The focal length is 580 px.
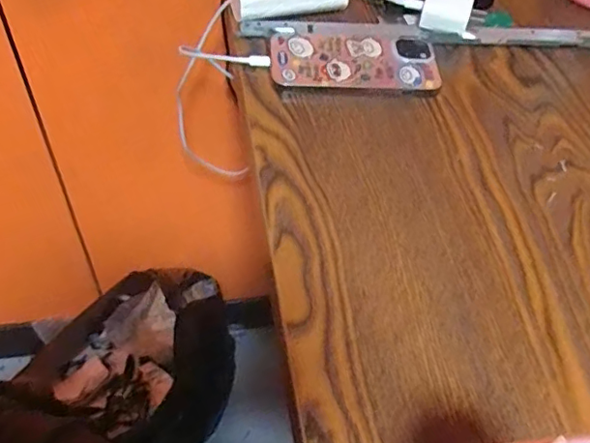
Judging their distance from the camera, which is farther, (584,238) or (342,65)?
(342,65)

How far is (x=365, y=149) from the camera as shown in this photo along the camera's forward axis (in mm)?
437

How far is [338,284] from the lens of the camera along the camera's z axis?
1.208 feet

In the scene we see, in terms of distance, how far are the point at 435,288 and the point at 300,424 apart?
0.125 meters

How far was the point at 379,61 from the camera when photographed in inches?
19.00

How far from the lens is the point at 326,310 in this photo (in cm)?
35.6

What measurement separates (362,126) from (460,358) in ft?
0.639

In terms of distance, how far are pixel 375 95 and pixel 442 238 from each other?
14.1cm

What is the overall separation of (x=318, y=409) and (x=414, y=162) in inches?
8.00

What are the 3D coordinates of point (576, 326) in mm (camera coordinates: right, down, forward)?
(178, 66, 363)

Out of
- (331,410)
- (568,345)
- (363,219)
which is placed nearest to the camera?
(331,410)

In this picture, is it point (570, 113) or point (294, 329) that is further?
point (570, 113)

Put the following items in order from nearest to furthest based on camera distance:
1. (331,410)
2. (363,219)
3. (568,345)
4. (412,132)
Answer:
(331,410) < (568,345) < (363,219) < (412,132)

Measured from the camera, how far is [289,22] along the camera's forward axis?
504 mm

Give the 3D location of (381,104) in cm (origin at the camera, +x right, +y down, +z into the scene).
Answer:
(7.0, -9.4, 46.5)

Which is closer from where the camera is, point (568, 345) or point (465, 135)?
point (568, 345)

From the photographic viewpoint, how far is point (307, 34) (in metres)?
0.494

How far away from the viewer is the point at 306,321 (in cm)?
35.0

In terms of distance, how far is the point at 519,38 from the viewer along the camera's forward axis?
52.5cm

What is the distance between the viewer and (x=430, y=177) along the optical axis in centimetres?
42.7

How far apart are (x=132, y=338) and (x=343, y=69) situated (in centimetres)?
55.0

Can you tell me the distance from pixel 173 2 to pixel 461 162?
37.0cm

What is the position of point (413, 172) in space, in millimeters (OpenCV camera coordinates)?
(88, -36, 427)
